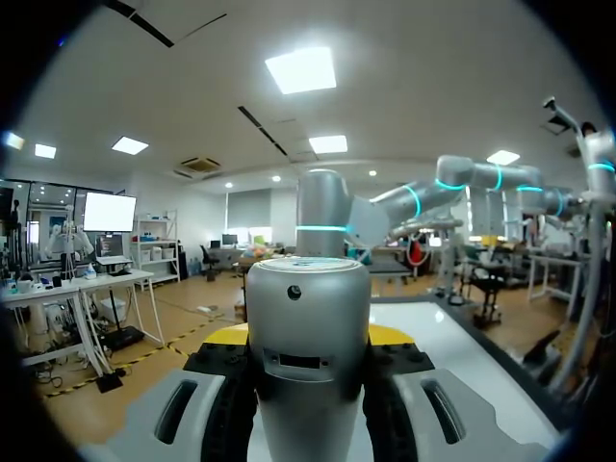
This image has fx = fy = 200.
How much distance separates the camera from the surface at (190, 103)? Use a full sentence. The image puts the surface at (190, 103) at a depth of 1.7 meters.
Please compare the surface at (159, 153) and the surface at (432, 262) and say which is nearer to the camera. Use a full sentence. Of the surface at (432, 262) and the surface at (159, 153), the one nearer the lens is the surface at (159, 153).
is the surface at (329, 115) nearer to camera compared to the surface at (415, 138)
Write 1 for yes and 0 for no. 1
Report the depth value at the surface at (347, 170). Use a full sentence. The surface at (347, 170) appears at a camera distance of 4.4 meters.
is the surface at (200, 272) further away than 10 meters from cam
Write 1 for yes and 0 for no. 0
